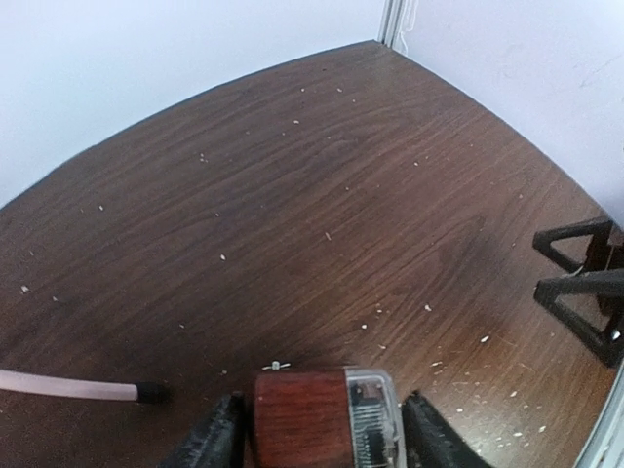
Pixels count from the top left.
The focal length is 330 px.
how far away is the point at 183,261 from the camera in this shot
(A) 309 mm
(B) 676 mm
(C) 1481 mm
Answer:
A
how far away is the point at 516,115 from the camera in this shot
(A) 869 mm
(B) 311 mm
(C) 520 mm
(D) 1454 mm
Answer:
C
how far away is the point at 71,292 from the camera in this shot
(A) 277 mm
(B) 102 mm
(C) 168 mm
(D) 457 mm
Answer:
A
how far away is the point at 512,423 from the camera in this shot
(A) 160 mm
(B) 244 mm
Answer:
B
